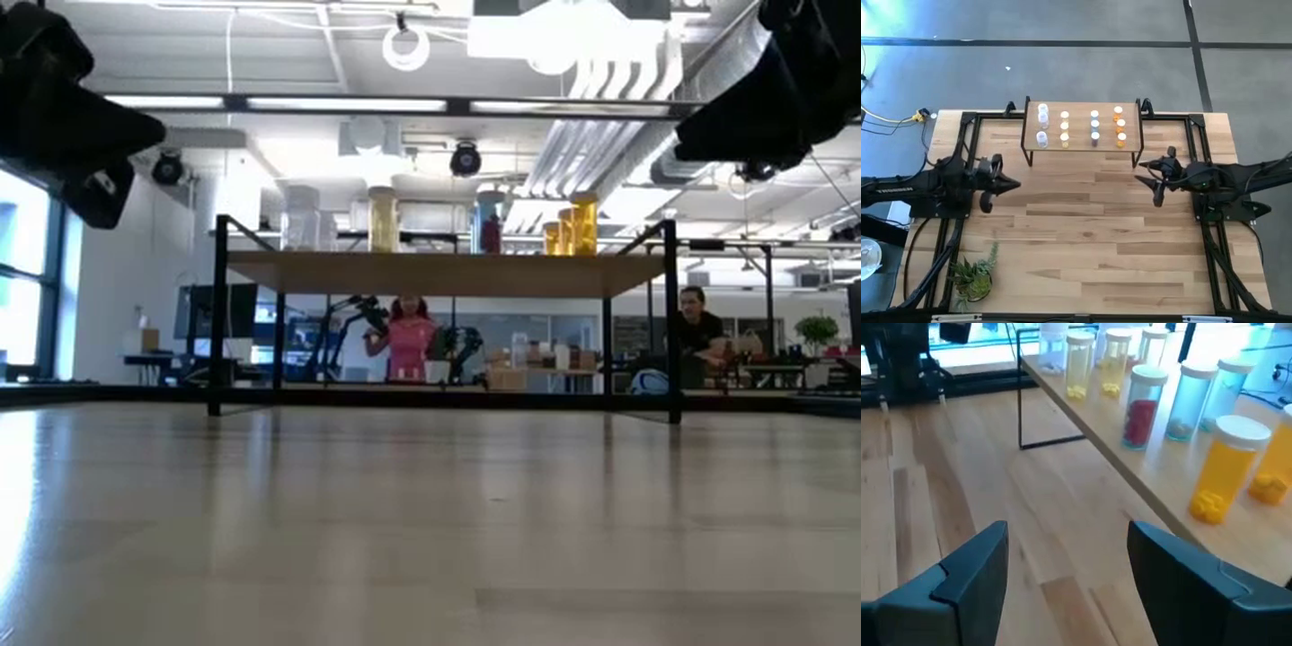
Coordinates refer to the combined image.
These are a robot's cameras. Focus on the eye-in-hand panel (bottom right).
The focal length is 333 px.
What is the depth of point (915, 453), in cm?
50.9
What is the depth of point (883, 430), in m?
0.561
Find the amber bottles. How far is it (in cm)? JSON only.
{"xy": [1224, 464], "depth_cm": 18.1}
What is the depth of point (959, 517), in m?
0.404
